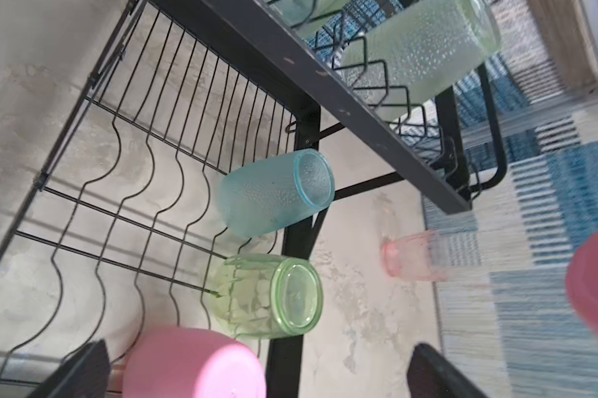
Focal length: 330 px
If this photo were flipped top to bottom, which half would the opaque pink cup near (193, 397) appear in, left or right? left
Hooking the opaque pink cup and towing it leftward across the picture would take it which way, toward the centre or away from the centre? away from the centre
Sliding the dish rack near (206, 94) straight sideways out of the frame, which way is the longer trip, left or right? right
